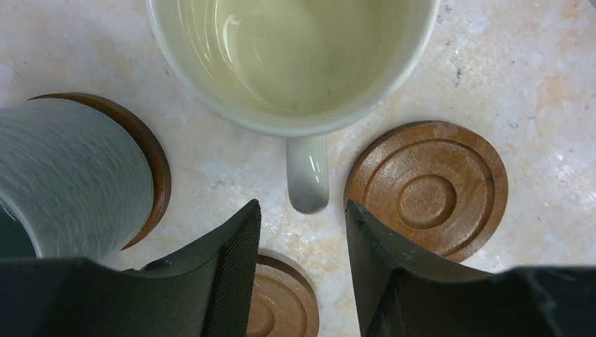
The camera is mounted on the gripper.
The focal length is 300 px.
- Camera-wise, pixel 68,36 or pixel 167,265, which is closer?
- pixel 167,265
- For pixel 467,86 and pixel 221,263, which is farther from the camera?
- pixel 467,86
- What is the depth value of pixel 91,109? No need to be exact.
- ~0.17 meters
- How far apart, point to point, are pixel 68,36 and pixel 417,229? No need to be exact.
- ~0.25 meters
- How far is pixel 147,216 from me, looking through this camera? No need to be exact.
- ~0.20 meters
